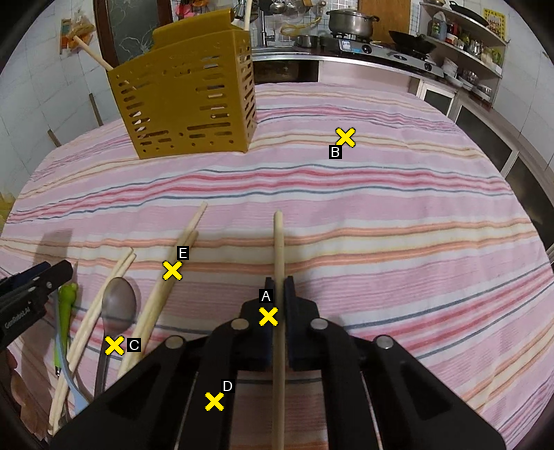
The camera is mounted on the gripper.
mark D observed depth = 40 mm
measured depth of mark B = 220 mm
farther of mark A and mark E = Mark E
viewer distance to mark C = 97 mm
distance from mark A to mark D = 45 mm
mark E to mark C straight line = 76 mm
